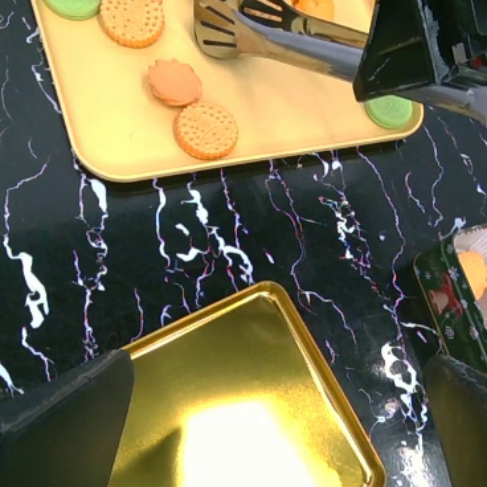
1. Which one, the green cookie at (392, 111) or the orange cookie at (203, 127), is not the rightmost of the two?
the orange cookie
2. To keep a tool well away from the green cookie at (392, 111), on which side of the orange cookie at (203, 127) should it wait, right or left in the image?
left
